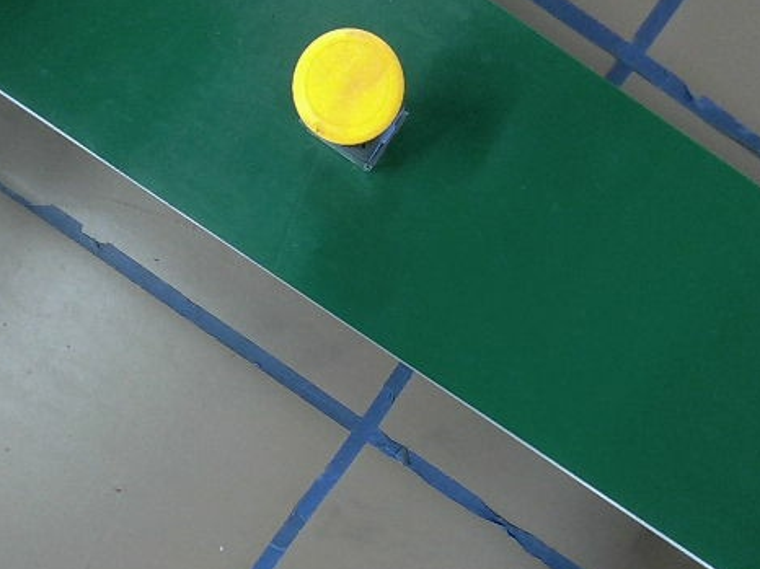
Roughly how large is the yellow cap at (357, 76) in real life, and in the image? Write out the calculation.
Physical span ≈ 3.7 cm
Opposite edges: (307, 126), (388, 46)
Span in pixels = sqrt((388 - 307)^2 + (126 - 46)^2) = 114 px
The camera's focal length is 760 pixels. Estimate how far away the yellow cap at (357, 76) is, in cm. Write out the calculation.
Distance = focal length * physical span / span in pixels = 760 * 3.7 / 114 = 24.7 cm
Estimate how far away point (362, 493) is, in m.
0.428
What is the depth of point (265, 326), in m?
0.419
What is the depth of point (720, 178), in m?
0.326
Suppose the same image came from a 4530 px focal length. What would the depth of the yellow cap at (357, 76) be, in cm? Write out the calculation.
Distance = focal length * physical span / span in pixels = 4530 * 3.7 / 114 = 147.0 cm
